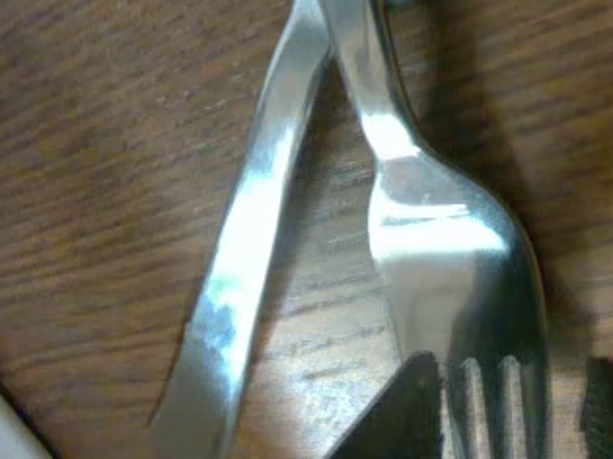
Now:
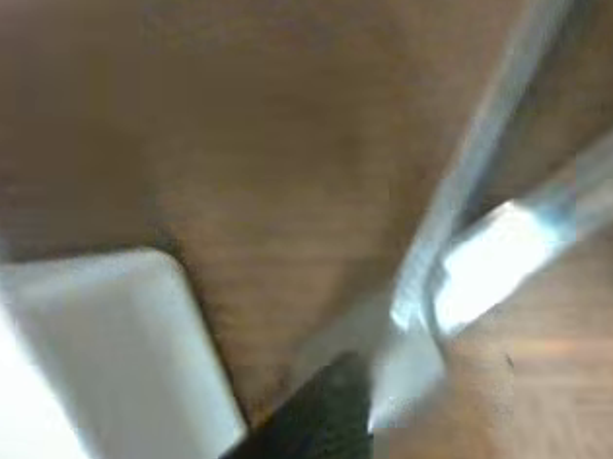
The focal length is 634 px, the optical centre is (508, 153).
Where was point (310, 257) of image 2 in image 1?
[46, 290]
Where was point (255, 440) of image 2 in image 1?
on the gripper
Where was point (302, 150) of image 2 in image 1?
out of view
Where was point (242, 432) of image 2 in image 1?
out of view
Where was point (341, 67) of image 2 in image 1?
out of view
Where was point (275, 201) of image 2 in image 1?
out of view
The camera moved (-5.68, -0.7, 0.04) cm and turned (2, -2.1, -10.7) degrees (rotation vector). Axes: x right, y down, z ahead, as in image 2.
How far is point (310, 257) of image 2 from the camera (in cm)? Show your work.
Same point in image 1: (46, 290)
Lens distortion: small
With the camera's turn undone = (46, 290) rotated by (-2, 2.1, 10.7) degrees = (59, 225)
Shift in x = 59 - 310 = -251 px
Pixels from centre = 59 - 508 = -449 px
Depth = (focal length * move right - pixels from centre * move ahead) / shift = (634 * (-5.68) - (-449) * 0.04) / (-251) = (-3601.12 - (-17.96)) / (-251) = -3583.16 / (-251) = 14.3 cm
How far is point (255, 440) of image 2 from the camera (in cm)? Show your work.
Same point in image 1: it moves with the camera, so can't triangulate
Depth by eye: about 6.6 cm
